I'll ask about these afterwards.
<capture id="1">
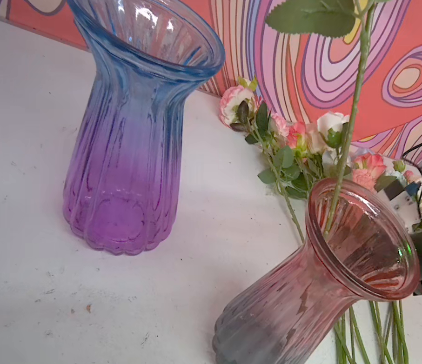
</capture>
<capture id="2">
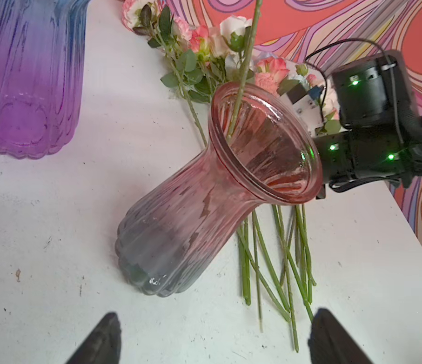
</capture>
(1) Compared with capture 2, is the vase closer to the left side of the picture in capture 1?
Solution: no
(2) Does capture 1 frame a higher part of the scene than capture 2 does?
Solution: yes
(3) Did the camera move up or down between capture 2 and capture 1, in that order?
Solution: up
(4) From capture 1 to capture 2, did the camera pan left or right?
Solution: right
